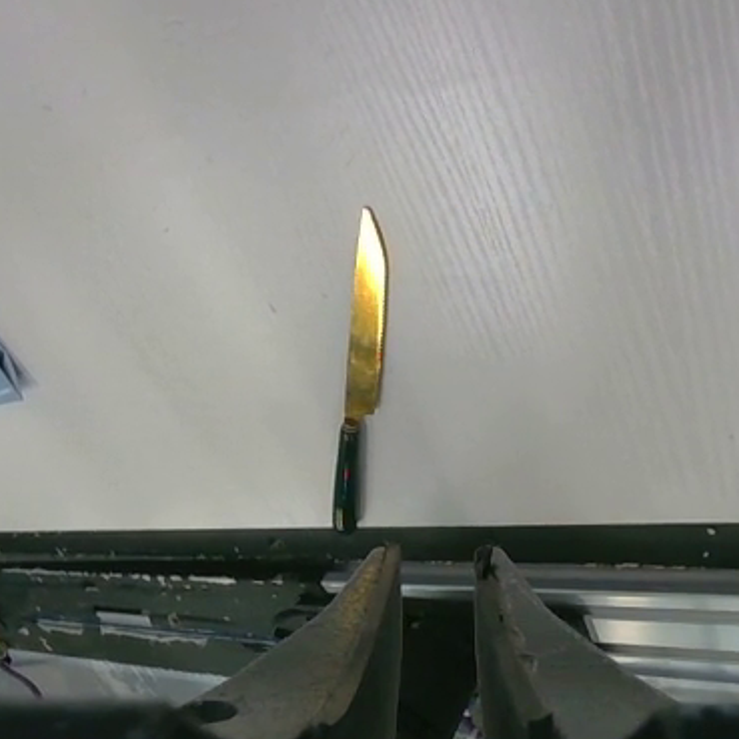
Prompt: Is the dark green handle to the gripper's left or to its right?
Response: left

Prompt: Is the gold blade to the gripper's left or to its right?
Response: left

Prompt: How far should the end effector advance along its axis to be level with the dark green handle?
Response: 0.181 m

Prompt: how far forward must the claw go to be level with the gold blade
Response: 0.194 m

